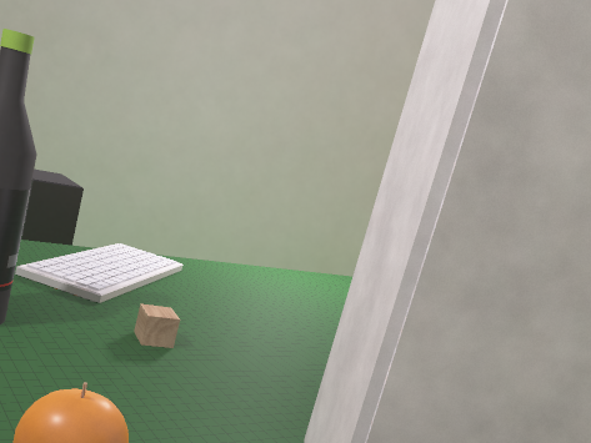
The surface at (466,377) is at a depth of forty centimetres.
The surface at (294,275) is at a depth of one hundred thirty-three centimetres.
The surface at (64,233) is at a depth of one hundred eighty-three centimetres.
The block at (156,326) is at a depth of seventy-one centimetres.
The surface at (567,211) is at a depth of thirty-eight centimetres.
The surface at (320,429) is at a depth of fifty-two centimetres.
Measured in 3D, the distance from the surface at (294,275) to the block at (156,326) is sixty-four centimetres.
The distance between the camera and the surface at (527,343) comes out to thirty-nine centimetres.
